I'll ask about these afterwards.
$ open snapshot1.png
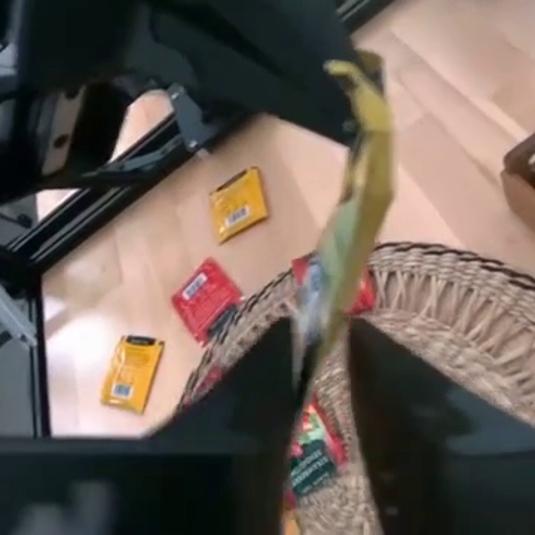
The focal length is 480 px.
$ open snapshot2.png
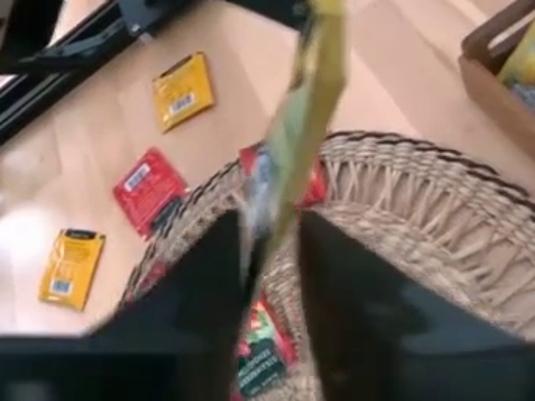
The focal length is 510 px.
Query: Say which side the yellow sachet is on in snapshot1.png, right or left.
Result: left
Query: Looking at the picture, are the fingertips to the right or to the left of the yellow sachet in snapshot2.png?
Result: right
